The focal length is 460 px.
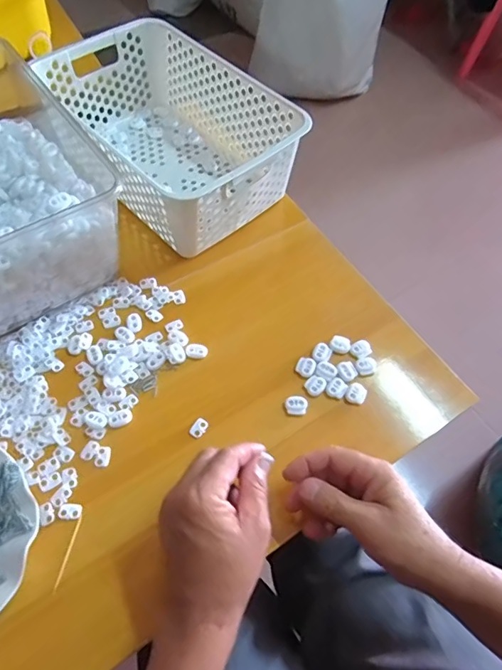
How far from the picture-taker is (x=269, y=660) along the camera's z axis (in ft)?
1.423

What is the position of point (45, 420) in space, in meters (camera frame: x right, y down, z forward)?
(-0.197, 0.082, 0.441)

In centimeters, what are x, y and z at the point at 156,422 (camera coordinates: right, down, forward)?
(-9.3, 8.6, 45.2)

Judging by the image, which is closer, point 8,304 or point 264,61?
point 8,304

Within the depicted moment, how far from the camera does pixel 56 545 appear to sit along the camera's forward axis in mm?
389

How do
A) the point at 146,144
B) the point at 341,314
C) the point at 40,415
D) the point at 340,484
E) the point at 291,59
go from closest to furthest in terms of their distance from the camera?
the point at 340,484
the point at 40,415
the point at 341,314
the point at 146,144
the point at 291,59

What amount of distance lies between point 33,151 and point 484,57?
2029 millimetres

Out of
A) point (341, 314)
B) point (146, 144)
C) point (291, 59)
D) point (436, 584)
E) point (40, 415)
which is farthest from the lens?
point (291, 59)

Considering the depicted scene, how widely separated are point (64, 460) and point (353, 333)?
339 mm

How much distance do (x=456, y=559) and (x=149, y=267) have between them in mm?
425

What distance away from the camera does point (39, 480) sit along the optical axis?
0.414m

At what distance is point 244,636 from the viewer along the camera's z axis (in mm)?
443

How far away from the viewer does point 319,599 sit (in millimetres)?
475

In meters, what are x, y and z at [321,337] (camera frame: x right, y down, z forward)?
(0.082, 0.003, 0.540)

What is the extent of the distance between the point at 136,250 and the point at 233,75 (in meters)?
0.250

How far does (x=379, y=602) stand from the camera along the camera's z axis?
0.451m

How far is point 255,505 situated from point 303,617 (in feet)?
0.702

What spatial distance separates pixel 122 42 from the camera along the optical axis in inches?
24.07

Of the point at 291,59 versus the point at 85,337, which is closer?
the point at 85,337

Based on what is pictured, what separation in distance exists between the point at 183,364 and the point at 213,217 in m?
0.166

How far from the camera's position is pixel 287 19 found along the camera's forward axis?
4.545ft

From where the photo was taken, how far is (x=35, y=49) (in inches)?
28.35
